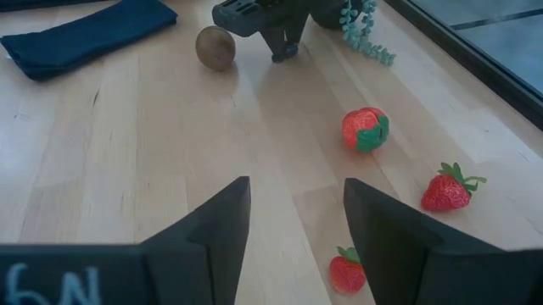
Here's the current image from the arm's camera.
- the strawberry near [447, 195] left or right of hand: Right.
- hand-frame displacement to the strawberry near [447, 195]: Right by 13.5 cm, then down by 5.6 cm, then forward by 10.4 cm.
